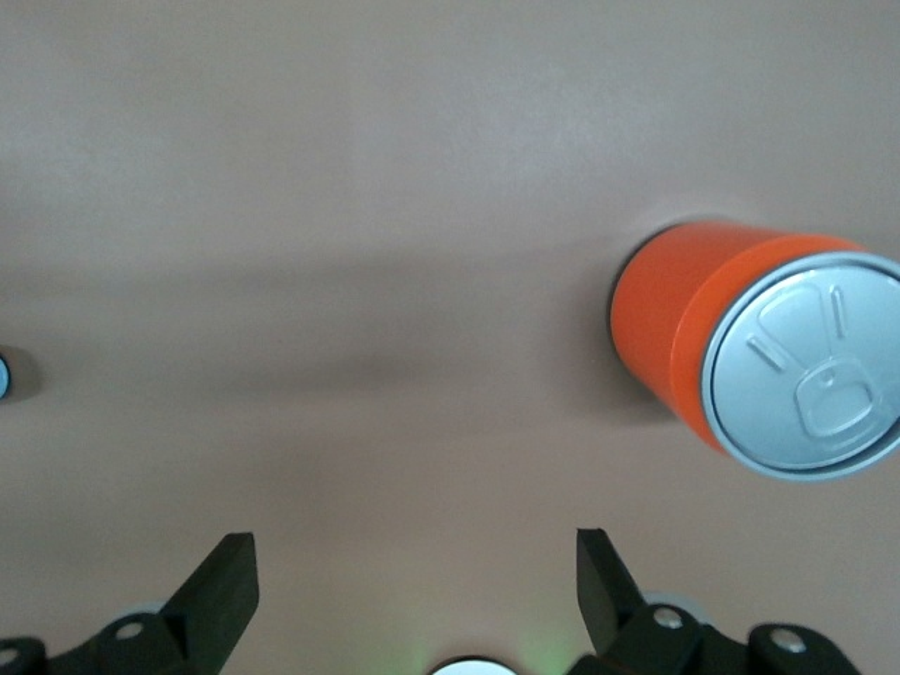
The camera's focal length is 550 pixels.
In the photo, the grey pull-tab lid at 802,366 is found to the right of the gripper.
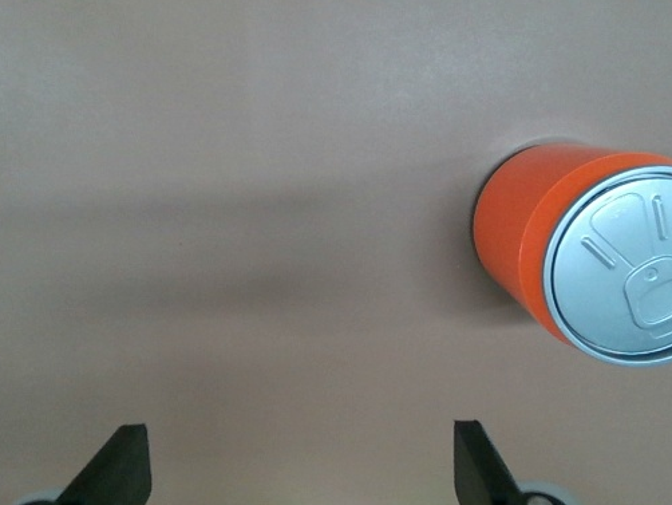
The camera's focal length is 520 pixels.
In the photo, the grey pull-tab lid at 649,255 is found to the right of the gripper.
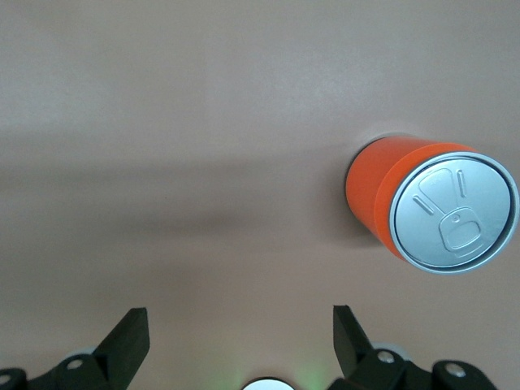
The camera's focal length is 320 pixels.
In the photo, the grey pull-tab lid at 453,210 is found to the right of the gripper.
